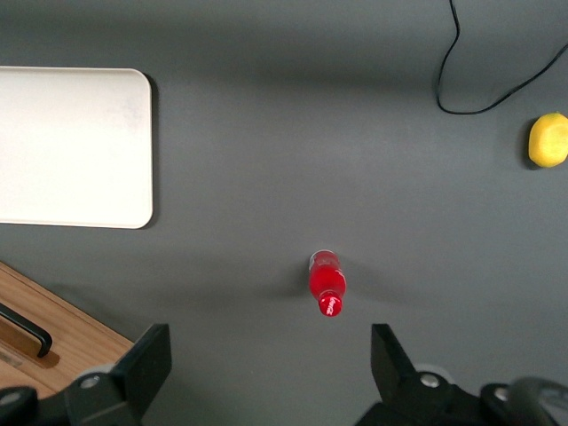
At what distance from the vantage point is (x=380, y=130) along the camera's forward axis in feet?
1.84

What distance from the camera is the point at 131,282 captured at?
0.62 meters

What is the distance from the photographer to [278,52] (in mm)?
552

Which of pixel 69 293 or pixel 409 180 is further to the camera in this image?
pixel 69 293

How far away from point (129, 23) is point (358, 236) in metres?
0.52

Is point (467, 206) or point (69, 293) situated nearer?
point (467, 206)

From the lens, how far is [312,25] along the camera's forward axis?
544 millimetres

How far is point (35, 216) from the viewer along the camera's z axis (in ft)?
2.00

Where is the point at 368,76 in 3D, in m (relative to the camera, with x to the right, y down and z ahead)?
(0.129, -0.220, 0.550)

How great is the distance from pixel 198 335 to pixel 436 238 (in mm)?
455

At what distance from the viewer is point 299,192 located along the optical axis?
0.58 meters

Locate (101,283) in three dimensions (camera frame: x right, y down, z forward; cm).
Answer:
(-34.1, 12.8, 61.9)

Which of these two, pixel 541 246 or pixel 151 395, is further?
pixel 541 246

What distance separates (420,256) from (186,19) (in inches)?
21.82

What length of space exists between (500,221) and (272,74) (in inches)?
17.78

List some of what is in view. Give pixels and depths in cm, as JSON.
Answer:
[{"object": "black handle", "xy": [44, 336], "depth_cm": 49.2}, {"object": "red bottle", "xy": [327, 284], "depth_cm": 44.4}, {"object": "white tray", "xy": [72, 146], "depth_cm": 59.0}]

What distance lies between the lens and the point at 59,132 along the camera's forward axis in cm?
58.8

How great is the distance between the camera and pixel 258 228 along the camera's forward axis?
591 millimetres
